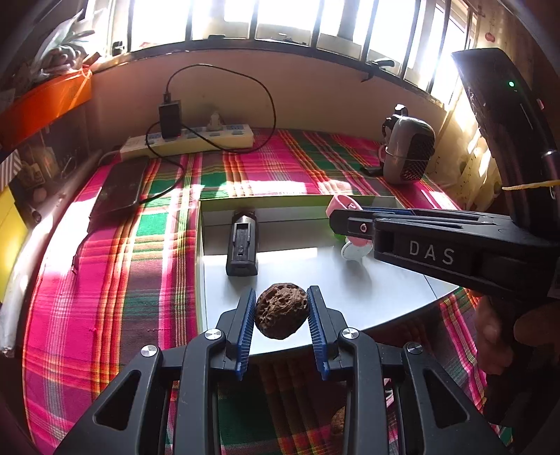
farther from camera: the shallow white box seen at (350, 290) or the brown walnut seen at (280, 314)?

shallow white box

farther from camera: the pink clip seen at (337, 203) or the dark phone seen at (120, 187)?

dark phone

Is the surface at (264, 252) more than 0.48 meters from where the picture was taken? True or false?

False

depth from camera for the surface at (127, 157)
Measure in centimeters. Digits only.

30.0

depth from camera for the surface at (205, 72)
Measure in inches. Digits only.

13.4

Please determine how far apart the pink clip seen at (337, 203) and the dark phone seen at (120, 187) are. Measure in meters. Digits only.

0.282

